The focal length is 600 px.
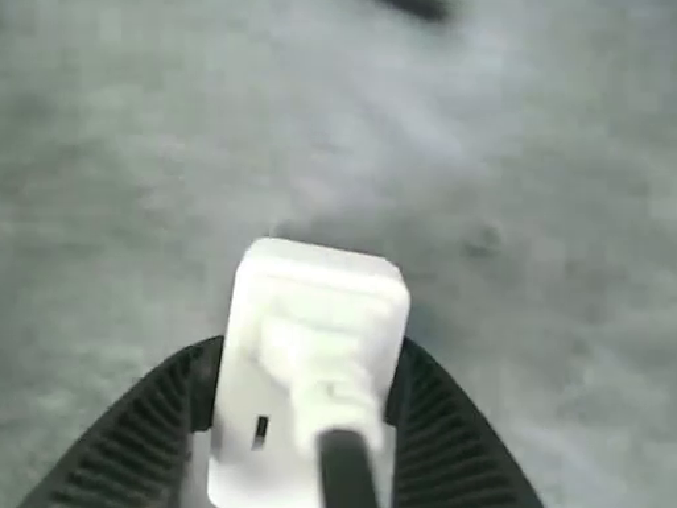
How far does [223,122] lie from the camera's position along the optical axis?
0.392ft

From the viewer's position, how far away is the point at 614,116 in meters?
0.119

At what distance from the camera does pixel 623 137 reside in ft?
0.395

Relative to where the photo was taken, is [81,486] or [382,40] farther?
[382,40]

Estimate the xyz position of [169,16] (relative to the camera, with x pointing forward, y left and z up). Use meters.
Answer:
(0.113, 0.032, 0.045)

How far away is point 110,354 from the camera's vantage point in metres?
0.137

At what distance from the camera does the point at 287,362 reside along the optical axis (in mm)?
106

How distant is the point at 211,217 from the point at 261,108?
25 millimetres

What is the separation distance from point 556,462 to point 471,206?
0.067 meters

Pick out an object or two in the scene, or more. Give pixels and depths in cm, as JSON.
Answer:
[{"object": "white held plug", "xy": [312, 294], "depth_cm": 10.8}]

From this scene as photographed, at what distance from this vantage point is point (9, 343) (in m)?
0.137

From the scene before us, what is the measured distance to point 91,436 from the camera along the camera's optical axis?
0.093m

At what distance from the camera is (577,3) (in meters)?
0.112

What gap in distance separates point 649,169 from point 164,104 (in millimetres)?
97

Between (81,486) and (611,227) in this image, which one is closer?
(81,486)

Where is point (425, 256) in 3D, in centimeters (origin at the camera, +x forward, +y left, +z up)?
(12.9, -1.8, -0.1)

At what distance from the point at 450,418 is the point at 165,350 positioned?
0.068m
